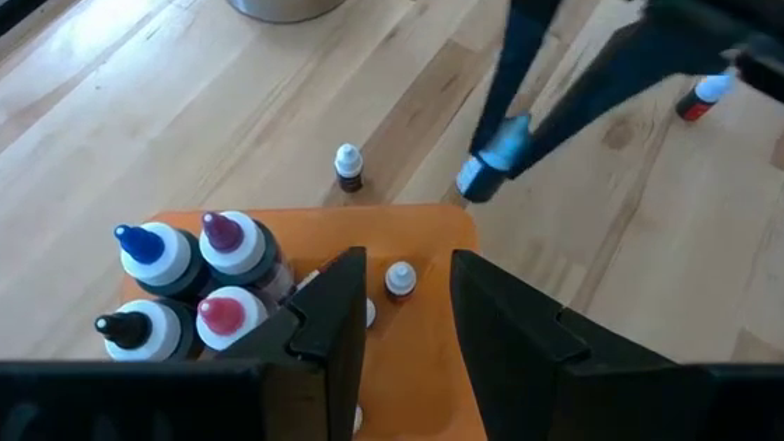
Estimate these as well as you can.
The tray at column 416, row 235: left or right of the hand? right
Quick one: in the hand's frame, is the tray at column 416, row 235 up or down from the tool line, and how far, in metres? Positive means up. -0.079
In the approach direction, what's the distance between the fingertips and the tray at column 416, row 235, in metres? 0.187
